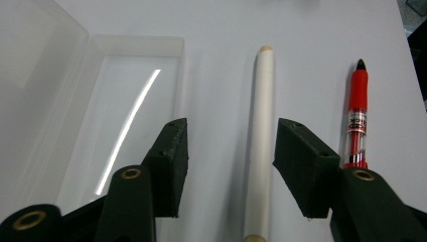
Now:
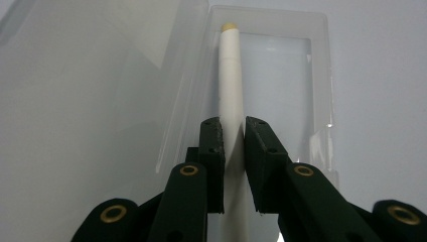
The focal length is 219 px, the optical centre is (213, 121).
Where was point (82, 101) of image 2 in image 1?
out of view
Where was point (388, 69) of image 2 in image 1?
[242, 77]
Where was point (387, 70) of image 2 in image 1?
[241, 78]
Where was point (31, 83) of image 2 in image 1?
out of view
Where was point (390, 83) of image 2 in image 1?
[243, 87]
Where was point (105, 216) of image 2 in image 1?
on the gripper
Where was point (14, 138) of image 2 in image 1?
out of view
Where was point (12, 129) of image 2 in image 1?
out of view
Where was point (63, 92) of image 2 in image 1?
out of view
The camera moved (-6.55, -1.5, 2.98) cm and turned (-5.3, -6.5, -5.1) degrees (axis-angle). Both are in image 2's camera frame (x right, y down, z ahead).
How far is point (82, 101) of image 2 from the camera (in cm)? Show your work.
In image 1: out of view, so can't triangulate
Depth by eye ≈ 13.9 cm
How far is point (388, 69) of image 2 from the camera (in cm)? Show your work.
In image 1: (242, 77)
Lens distortion: small
Without the rotation = (242, 77) rotated by (5.3, 6.5, 5.1) degrees = (274, 58)
Shift in x = 274 - 388 = -114 px
Pixels from centre = 274 - 213 = 61 px
Depth = (focal length × move right - pixels from centre × move ahead) / shift = (219 × (-6.55) - 61 × 2.98) / (-114) = (-1434.45 - 181.78) / (-114) = -1616.23 / (-114) = 14.2 cm
